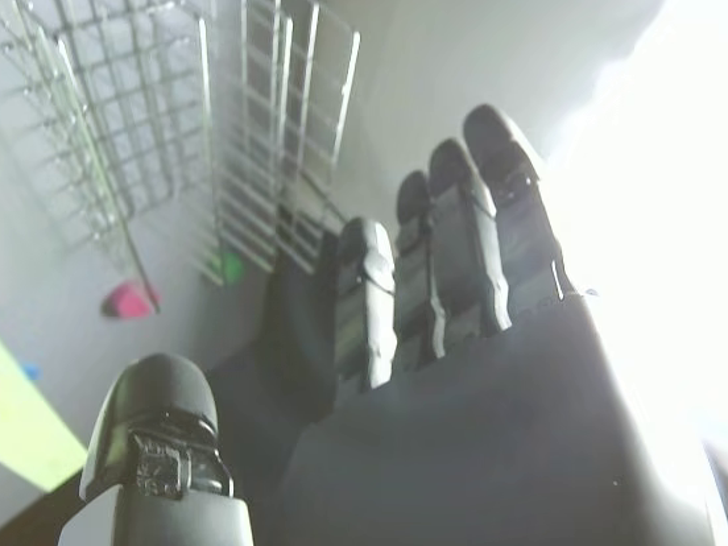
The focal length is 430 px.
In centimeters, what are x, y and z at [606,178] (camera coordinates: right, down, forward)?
(22.5, -8.8, 38.2)

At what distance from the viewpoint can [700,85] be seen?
0.29 meters

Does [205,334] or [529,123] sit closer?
[529,123]

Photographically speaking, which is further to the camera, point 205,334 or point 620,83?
point 205,334

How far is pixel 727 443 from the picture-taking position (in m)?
0.56

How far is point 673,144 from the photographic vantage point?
33.3cm

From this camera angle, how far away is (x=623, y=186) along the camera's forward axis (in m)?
0.38

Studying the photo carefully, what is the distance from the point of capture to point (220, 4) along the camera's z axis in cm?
31.9

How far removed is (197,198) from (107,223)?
9.4cm

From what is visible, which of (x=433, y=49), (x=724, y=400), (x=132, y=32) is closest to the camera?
(x=132, y=32)

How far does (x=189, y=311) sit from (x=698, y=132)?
1.876 ft

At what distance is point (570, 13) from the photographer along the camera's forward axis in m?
0.31

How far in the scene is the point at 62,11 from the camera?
0.25 m

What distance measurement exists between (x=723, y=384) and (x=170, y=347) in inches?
28.29

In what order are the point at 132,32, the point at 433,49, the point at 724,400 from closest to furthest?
the point at 132,32, the point at 433,49, the point at 724,400

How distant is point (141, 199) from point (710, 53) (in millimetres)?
457

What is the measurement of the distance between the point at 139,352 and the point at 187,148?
0.940 feet

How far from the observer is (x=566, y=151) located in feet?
1.25

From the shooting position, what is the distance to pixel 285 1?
0.38 meters

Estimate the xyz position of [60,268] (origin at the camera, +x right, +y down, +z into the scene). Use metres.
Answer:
(-0.250, -0.003, 0.376)

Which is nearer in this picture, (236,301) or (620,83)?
(620,83)

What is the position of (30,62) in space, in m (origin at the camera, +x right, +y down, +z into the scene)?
(-0.188, -0.119, 0.260)

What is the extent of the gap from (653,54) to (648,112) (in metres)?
0.04
